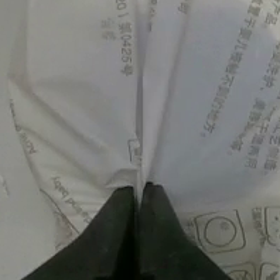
From the camera, the spot at [57, 176] is more distant than the spot at [100, 265] by 68 millimeters.
The depth at the white printed plastic packet at [200, 108] is 159 millimeters.
In this image, the depth of the spot at [0, 231] is roughly 253 millimeters.
